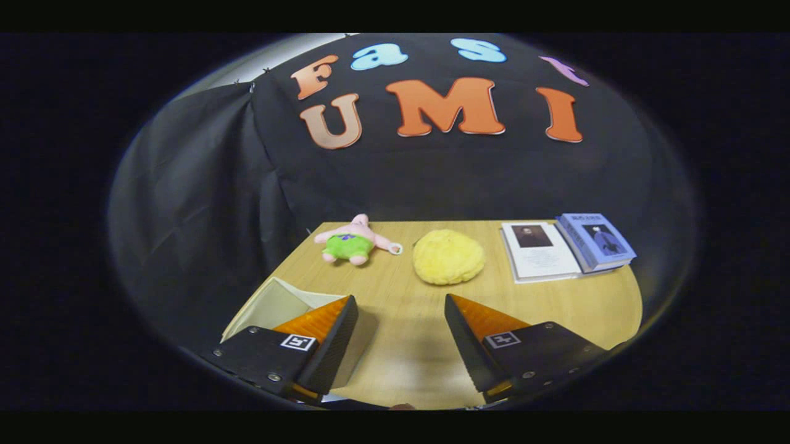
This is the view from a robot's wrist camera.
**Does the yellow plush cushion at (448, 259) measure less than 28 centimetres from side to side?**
Yes

